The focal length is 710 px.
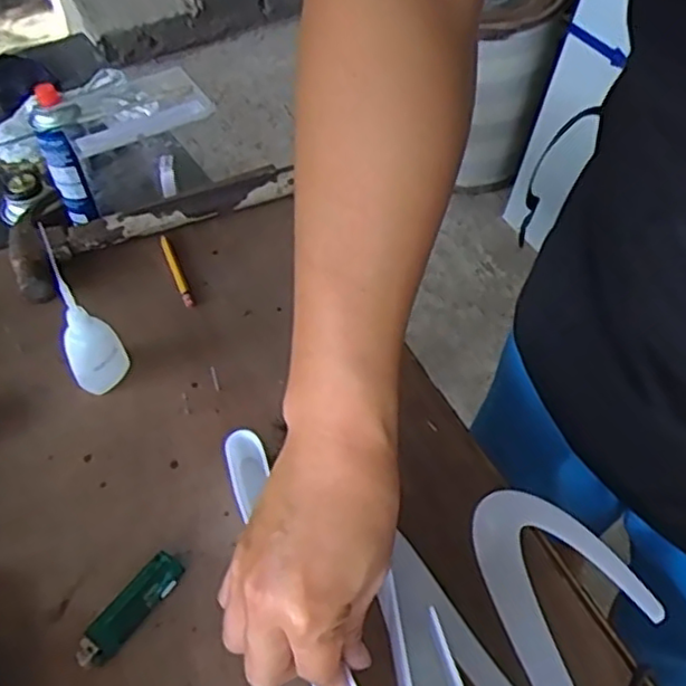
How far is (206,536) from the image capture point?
0.496 metres

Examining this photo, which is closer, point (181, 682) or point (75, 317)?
point (181, 682)

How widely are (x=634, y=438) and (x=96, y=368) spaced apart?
0.399 metres

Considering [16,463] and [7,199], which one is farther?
[7,199]

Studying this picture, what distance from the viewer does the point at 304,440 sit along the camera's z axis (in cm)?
36.0

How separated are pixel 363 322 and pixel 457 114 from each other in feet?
0.378

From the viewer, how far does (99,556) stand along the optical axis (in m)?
0.489

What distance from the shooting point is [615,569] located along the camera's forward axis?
46.4 centimetres

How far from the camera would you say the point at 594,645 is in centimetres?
43.6

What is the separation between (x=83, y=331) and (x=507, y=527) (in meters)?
0.342

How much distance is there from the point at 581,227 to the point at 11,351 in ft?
1.559

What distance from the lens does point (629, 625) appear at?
0.648 meters

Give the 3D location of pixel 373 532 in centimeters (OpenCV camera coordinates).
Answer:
(1.5, 9.2, 34.7)

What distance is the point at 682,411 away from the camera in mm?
419

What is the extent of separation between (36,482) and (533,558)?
0.361 metres

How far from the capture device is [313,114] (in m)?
0.350

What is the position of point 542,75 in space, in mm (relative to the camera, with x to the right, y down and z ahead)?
(473, -634, 1691)

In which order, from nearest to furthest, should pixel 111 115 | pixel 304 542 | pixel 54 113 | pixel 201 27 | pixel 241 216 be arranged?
pixel 304 542
pixel 241 216
pixel 54 113
pixel 111 115
pixel 201 27

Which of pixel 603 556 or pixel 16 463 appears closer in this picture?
pixel 603 556

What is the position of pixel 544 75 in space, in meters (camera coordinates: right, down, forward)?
(0.478, -0.634, 1.691)

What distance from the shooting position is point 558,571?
46.9cm

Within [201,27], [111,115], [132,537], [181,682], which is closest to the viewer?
[181,682]

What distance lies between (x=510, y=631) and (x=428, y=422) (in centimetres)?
16.1
